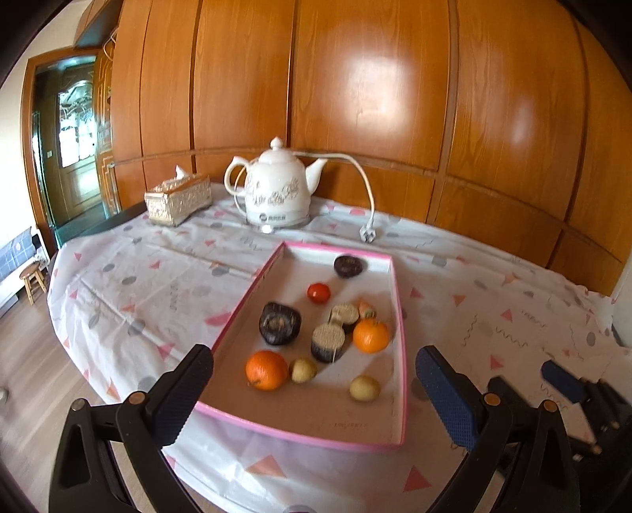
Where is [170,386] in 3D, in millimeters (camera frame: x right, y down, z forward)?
(-51, 40, 69)

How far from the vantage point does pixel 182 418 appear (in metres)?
0.070

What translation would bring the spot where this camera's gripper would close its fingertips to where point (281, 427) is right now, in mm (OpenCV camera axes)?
(-28, 100, 51)

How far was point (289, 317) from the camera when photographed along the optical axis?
0.254 meters

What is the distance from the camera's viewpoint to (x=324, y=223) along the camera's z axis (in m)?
0.546

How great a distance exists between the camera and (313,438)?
0.494 feet

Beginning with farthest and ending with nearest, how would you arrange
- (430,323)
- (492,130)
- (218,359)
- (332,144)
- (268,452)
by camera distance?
(332,144) > (492,130) > (430,323) > (218,359) > (268,452)

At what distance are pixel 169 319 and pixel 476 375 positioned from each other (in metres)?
0.403

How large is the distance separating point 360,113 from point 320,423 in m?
0.575

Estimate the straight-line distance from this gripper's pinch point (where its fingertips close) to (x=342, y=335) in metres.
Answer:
0.120

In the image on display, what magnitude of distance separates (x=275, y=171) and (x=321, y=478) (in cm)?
48.9

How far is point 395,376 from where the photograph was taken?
22.3 cm

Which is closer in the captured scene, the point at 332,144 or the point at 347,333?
the point at 347,333

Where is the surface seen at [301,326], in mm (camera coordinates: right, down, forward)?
(-15, 62, 284)

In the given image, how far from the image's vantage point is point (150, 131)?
0.691 metres

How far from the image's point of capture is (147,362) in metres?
0.220

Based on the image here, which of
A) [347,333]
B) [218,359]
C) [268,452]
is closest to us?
[268,452]

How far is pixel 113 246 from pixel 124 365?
39.6 cm

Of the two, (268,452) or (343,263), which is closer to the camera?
(268,452)

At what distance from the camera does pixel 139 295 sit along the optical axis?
0.315m

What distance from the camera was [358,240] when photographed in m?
0.483

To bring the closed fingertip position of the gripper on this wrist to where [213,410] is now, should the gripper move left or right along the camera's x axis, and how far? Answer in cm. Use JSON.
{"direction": "left", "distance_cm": 8.1}

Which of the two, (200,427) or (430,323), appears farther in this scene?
(430,323)

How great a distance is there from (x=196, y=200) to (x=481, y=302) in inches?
27.35

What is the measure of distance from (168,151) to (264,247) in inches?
26.34

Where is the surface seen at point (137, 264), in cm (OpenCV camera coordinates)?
(-34.8, -2.1, 38.9)

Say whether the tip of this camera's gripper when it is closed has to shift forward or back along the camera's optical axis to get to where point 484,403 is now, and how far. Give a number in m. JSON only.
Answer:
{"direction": "back", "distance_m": 0.071}
